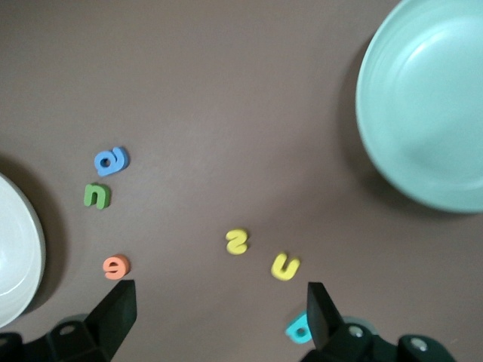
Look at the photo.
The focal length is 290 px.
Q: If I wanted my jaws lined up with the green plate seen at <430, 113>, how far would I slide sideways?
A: Right: 18.2 centimetres
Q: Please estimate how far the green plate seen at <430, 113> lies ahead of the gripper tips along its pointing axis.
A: 11.2 centimetres
